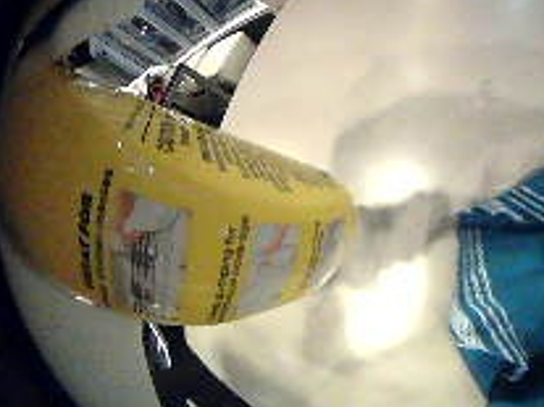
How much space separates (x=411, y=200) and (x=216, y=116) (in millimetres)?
1918

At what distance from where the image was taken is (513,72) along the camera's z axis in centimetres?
7.0

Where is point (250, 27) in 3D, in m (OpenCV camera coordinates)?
(-0.398, -1.806, 1.678)

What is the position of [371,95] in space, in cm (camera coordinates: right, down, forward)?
(11.6, -13.4, 19.8)

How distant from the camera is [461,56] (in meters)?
0.117

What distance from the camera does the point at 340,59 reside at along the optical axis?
0.241 meters

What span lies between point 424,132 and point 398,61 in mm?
116

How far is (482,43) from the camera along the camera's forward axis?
3.67 inches

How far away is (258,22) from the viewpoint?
1.566 metres

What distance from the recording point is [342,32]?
0.247m

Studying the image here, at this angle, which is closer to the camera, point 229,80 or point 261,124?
point 261,124

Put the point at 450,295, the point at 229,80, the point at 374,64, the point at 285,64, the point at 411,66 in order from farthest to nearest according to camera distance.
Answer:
the point at 229,80
the point at 285,64
the point at 374,64
the point at 411,66
the point at 450,295

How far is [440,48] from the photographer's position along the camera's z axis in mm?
136

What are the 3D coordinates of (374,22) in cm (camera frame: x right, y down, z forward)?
(13.9, -29.6, 20.7)

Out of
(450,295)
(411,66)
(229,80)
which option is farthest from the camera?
(229,80)

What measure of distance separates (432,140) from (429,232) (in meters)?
0.096

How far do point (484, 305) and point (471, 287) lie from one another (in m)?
0.017

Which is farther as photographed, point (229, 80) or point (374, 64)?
point (229, 80)

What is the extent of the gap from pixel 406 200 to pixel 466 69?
0.592ft

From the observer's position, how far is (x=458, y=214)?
0.121 meters

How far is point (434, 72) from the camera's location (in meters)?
0.143

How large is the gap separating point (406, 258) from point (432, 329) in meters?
0.078

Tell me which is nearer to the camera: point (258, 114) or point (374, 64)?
point (374, 64)
